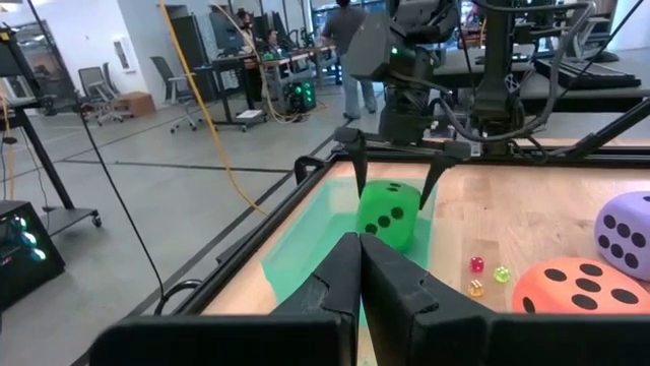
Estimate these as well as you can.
Would a rule saying the gripper must be to the right of the orange die near <570, 285>, in the camera's view, be satisfied? Return JSON. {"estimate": "no"}
In a depth map from this camera where larger values mean farther, would the green die near <389, 203> have a larger value than the orange die near <570, 285>? Return JSON. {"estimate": "yes"}
If a left-to-right scan line sweeps across the photo, does it pass the gripper after or before the green die near <389, 203>? Return JSON. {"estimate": "before"}
Suppose I rotate this shot 90° counterclockwise to make it portrait. Will the orange die near <570, 285> sit lower or higher in the frame than the green die near <389, 203>? Return JSON. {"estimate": "higher"}
